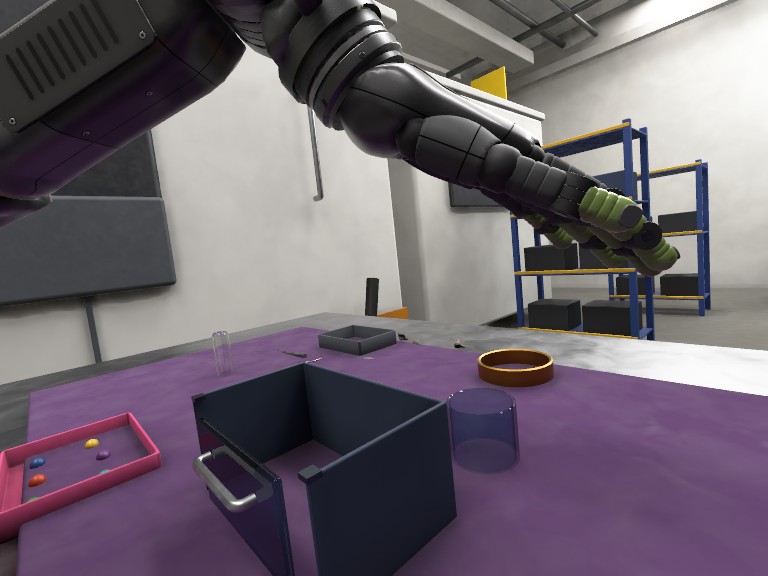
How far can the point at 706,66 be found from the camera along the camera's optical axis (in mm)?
4996

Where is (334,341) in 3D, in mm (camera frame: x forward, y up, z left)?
(687, -97, 90)

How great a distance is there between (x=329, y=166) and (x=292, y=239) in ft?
1.539

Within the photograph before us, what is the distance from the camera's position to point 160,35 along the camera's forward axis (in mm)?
192

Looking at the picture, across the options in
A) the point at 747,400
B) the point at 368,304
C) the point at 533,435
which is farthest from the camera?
the point at 368,304

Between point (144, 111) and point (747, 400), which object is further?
point (747, 400)

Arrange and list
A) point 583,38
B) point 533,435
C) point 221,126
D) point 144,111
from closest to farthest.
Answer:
point 144,111, point 533,435, point 221,126, point 583,38

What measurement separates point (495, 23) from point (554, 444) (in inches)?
273.79

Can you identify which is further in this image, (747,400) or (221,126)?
(221,126)

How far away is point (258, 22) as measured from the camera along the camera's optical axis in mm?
201

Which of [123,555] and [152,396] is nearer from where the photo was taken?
[123,555]

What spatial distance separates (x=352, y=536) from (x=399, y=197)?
3.036 metres

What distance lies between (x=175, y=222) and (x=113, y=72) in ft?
5.015

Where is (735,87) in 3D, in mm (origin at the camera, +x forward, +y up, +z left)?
(4828, 2555, -4480)

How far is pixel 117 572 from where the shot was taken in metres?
0.224

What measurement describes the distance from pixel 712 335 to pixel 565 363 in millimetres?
3672

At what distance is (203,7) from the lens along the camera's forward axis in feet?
0.630

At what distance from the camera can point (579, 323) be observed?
325.1 centimetres

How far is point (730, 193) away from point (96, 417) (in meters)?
6.847

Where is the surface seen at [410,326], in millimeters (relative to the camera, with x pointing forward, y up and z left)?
(875, -89, -61)

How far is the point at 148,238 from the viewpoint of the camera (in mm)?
1443

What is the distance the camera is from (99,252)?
4.403 ft

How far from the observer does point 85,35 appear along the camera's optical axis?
0.193 metres
